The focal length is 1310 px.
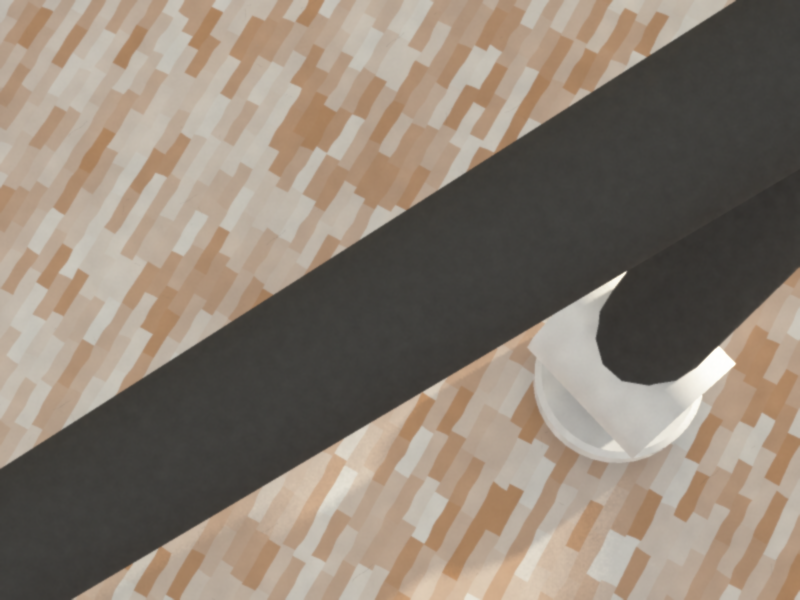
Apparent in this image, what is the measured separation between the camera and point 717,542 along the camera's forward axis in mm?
817

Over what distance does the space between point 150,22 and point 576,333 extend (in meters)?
0.398

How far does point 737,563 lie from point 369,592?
0.229 metres

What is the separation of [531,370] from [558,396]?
44 mm

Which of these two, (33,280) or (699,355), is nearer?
(699,355)

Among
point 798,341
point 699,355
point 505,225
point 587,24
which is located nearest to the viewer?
point 505,225

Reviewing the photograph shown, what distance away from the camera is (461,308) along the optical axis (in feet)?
1.488

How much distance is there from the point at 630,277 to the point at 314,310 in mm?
247

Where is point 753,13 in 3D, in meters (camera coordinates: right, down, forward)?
(0.115, -0.093, 0.427)

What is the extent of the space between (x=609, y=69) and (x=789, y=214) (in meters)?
0.373

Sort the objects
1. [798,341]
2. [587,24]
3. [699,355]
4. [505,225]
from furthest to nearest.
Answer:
[587,24], [798,341], [699,355], [505,225]

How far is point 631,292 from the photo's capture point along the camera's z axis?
0.660 m

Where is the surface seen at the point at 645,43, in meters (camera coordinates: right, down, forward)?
(0.166, -0.174, 0.889)

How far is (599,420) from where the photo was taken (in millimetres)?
735

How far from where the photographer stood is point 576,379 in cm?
72.6

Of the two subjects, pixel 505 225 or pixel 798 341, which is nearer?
pixel 505 225

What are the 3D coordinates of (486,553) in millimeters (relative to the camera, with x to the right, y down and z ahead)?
(54, 159, 825)

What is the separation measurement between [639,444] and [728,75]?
329mm

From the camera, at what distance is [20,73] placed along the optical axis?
3.007 feet

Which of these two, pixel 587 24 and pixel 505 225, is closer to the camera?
pixel 505 225

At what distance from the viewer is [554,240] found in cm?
44.2

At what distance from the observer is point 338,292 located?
466mm

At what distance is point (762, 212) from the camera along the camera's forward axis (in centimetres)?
54.2
